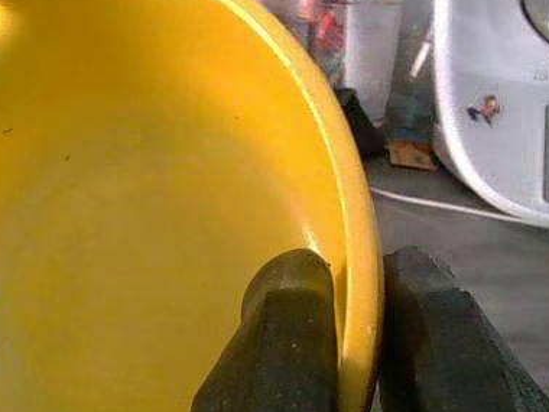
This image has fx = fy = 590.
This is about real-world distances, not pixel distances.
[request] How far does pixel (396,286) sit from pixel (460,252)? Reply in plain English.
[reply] 37.5 centimetres
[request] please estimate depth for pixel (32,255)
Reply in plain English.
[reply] About 14.3 centimetres from the camera.
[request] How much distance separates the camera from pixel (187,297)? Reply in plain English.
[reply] I'd say 12.9 centimetres.
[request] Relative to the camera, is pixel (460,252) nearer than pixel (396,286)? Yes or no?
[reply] No
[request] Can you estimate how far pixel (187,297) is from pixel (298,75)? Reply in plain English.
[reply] That's roughly 6.4 centimetres.
